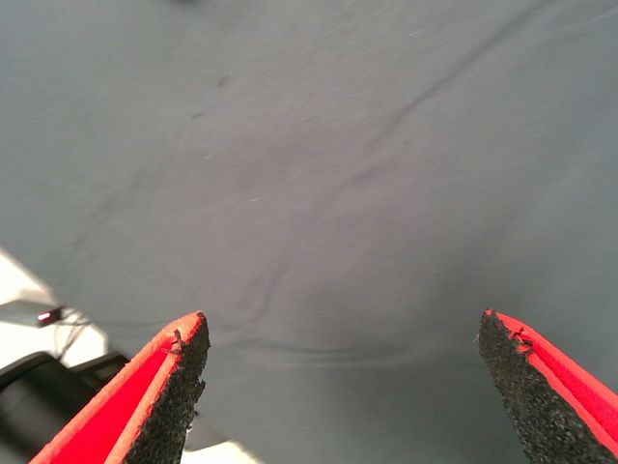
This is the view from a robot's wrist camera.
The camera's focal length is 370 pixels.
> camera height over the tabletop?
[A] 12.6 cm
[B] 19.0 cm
B
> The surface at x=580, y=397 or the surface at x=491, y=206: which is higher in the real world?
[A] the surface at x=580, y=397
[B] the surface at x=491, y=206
A
